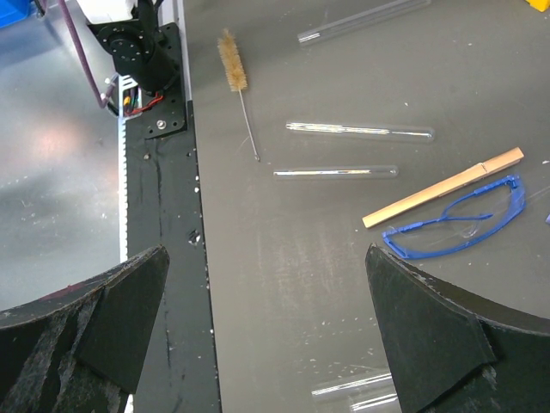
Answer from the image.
* **the brush from gripper fingertips:** 43 centimeters
* **gripper tip distance to the wooden stick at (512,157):** 33 centimeters
